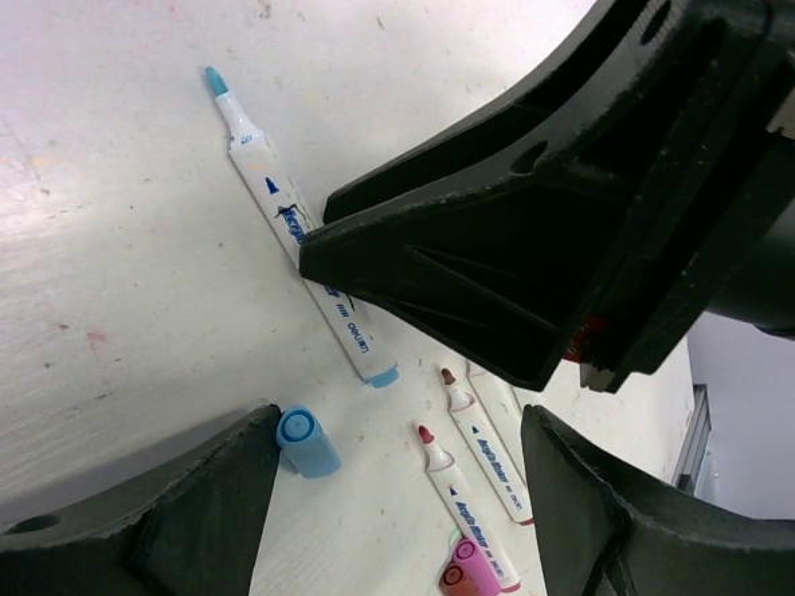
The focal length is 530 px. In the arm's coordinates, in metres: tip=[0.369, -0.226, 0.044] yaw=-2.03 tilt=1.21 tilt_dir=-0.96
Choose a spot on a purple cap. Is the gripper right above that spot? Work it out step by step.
Purple cap: pixel (466, 553)
Where the gripper would land: (318, 409)
Gap right in the picture ≈ 0.083 m
Gap up in the picture ≈ -0.065 m
Picture right, in the arm's axes = (cos(yaw), sin(yaw)) = (cos(-2.03), sin(-2.03)) = (-0.443, -0.896)
Picture up, in the arm's axes = (-sin(yaw), cos(yaw)) = (0.896, -0.443)
Move = gap right × picture right + gap up × picture up = 0.083 × (-0.443, -0.896) + (-0.065) × (0.896, -0.443) = (-0.095, -0.046) m
New position = tip + move = (0.369, -0.226) + (-0.095, -0.046) = (0.274, -0.272) m
Length of the move = √((-0.095)² + (-0.046)²) = 0.106 m
Lined up (within 0.02 m)? 0.106 ≥ 0.02, so no
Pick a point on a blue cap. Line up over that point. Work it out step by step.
Blue cap: pixel (302, 439)
Where the gripper would land: (318, 409)
Gap right in the picture ≈ -0.023 m
Gap up in the picture ≈ -0.007 m
Picture right, in the arm's axes = (cos(yaw), sin(yaw)) = (cos(-2.03), sin(-2.03)) = (-0.443, -0.896)
Picture up, in the arm's axes = (-sin(yaw), cos(yaw)) = (0.896, -0.443)
Move = gap right × picture right + gap up × picture up = -0.023 × (-0.443, -0.896) + (-0.007) × (0.896, -0.443) = (0.004, 0.024) m
New position = tip + move = (0.369, -0.226) + (0.004, 0.024) = (0.373, -0.202) m
Length of the move = √(0.004² + 0.024²) = 0.024 m
Lined up before the move (within 0.02 m)? 0.024 ≥ 0.02, so no
